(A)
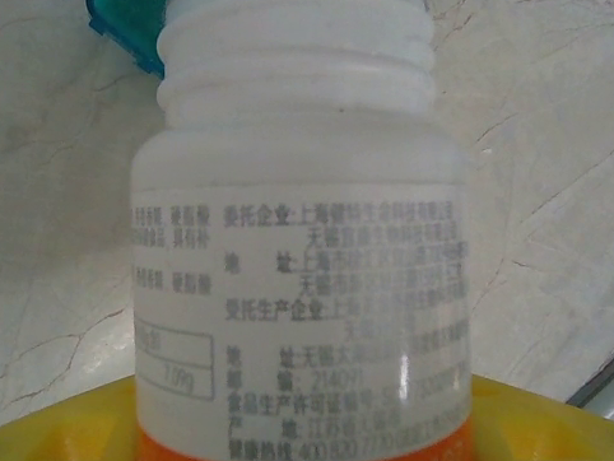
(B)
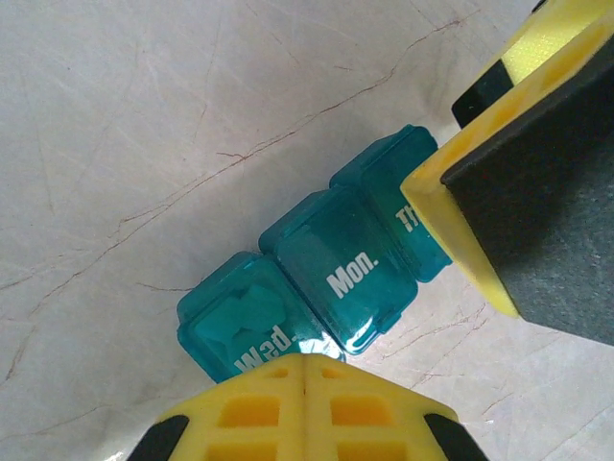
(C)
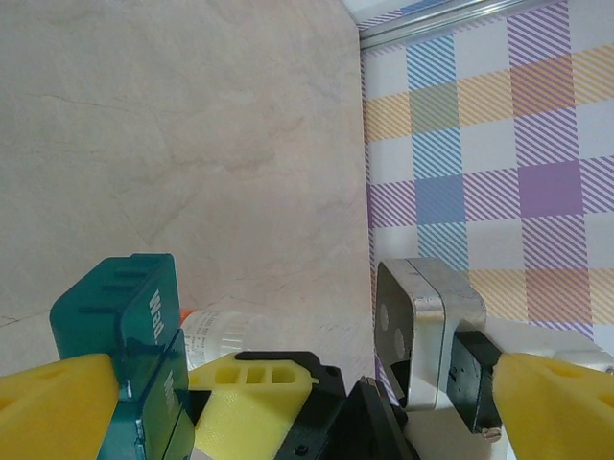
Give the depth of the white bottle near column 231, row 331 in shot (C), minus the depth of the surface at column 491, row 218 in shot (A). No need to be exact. 70 mm.
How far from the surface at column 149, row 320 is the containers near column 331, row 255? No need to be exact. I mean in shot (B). Approximately 53 mm.
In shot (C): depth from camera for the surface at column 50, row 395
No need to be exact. Approximately 72 mm.
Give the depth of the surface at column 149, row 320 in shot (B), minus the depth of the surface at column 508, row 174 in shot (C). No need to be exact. -551 mm.
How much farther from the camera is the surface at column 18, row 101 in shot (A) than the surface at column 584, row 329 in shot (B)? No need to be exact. 36 mm.
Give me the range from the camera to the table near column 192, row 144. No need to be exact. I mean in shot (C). Approximately 316 mm.
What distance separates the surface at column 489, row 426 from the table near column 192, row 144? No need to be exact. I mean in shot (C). Approximately 287 mm.
